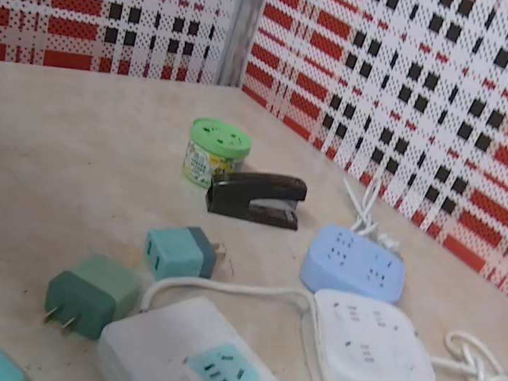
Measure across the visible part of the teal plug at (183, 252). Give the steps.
Physical span ≈ 5.5 cm
Opposite edges: (145, 254), (216, 251)
Span in pixels = √((216 - 145)² + (254 - 251)²) = 71 px
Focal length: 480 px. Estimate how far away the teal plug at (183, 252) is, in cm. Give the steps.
Distance from the camera = focal length · physical span / span in pixels = 480 · 5.5 / 71 = 37.2 cm
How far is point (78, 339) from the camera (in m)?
0.306
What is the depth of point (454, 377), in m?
0.439
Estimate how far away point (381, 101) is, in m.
0.763
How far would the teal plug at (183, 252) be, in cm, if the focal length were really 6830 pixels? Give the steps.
Distance from the camera = focal length · physical span / span in pixels = 6830 · 5.5 / 71 = 529.1 cm
